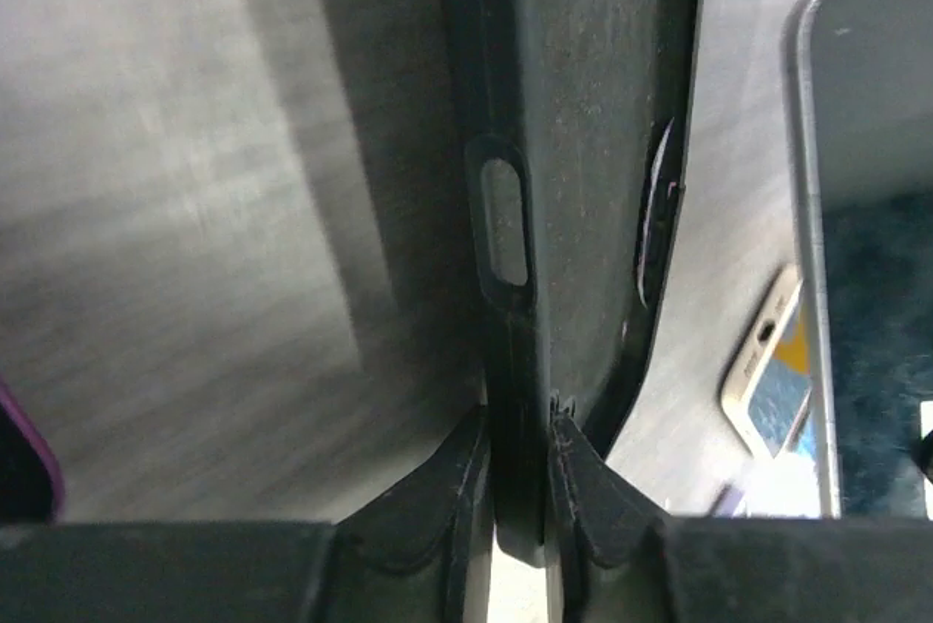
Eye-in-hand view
Answer right or left: which side of the gripper is the black case at (x=571, y=51) on in the image?
Answer:
Right
Moving the gripper 3.8 cm ahead, are its fingertips left short of the black case at (x=571, y=51)?
Answer:
Nope
